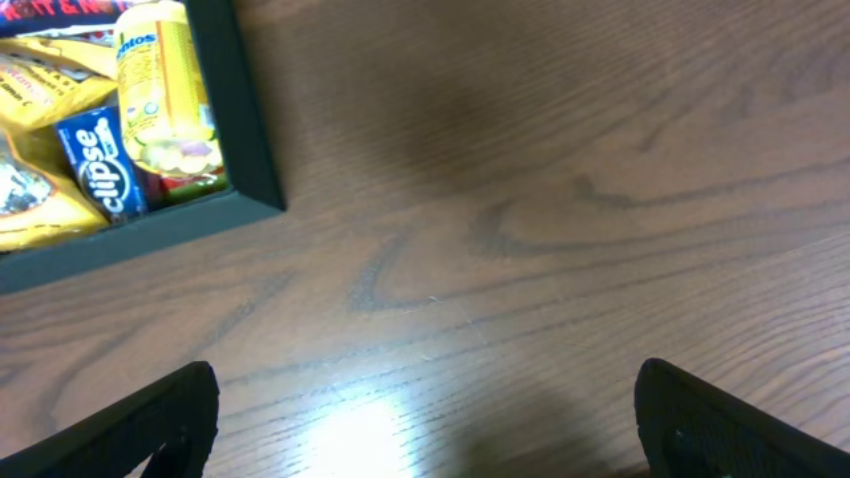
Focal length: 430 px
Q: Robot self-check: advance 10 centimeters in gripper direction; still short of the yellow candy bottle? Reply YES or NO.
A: YES.
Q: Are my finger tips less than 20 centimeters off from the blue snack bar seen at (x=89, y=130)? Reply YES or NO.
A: NO.
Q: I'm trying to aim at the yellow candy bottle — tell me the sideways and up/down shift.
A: Approximately 13.8 centimeters left and 3.5 centimeters up.
